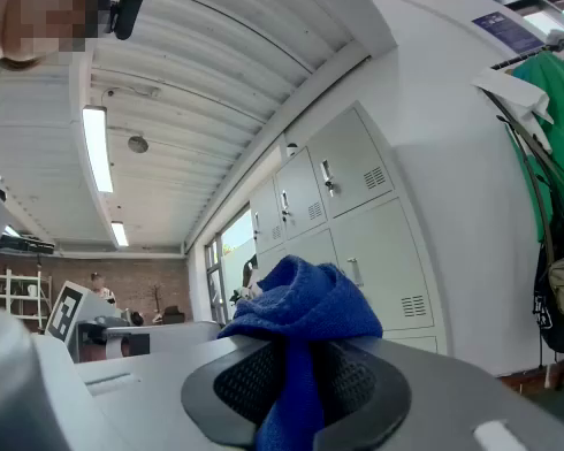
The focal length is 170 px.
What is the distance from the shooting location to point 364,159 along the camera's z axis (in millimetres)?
600

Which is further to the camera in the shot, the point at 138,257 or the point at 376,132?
the point at 138,257

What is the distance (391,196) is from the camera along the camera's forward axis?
20.07 inches

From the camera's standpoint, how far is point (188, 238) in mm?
4389

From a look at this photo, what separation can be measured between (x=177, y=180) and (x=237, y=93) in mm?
1570

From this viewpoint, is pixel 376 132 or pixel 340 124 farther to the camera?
pixel 340 124

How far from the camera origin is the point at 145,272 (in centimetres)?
392.4

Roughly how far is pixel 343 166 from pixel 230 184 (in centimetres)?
206.2

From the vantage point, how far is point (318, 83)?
134.2 centimetres

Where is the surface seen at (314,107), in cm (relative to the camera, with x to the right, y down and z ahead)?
(30.0, -116.8, 152.2)

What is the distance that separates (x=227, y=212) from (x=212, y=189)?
45.7 centimetres

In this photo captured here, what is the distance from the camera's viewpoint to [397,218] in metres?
0.49

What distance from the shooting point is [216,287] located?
12.079 feet

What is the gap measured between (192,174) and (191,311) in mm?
3761

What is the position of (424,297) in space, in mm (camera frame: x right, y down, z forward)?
(419, 211, 392)

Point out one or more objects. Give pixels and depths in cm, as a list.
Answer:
- cloth (300, 319): 7.6 cm

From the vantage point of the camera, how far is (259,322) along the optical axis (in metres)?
0.08

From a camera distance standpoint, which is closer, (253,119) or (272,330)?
(272,330)
